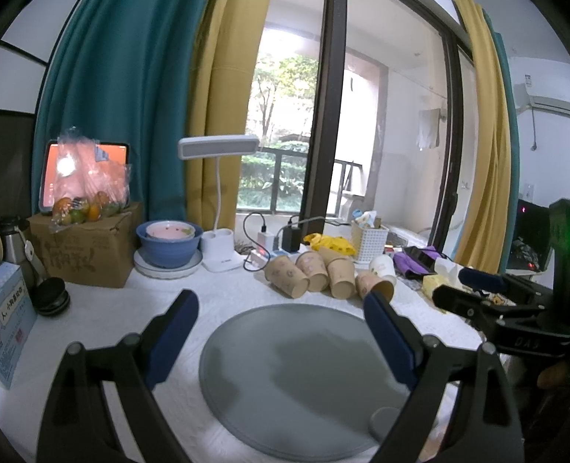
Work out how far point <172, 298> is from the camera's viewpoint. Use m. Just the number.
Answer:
0.390
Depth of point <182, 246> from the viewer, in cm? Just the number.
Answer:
45.5
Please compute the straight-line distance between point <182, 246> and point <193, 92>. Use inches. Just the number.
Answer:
14.0
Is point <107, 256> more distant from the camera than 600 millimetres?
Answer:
no
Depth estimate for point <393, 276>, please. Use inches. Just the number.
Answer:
20.1
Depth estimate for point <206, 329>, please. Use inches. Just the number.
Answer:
13.1
